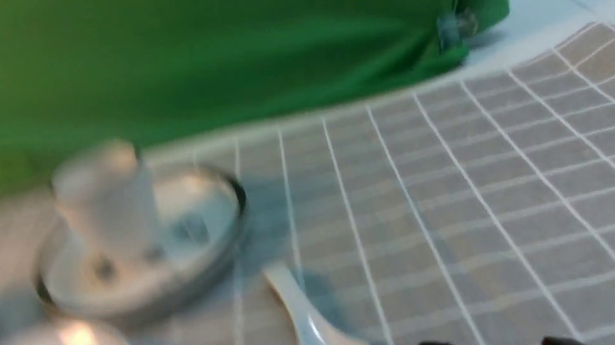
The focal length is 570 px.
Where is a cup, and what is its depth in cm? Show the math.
Pixel: (105, 228)
Edges: (84, 152), (137, 258)
Size in pixels = sqrt((137 - 84)^2 + (258 - 152)^2) = 119 px
Actual size: about 10.2 cm
Depth = focal length * actual size / size in pixels = 570 * 10.2 / 119 = 48.9 cm
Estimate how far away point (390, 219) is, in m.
0.45
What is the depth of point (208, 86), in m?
0.65
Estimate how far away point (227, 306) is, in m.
0.42
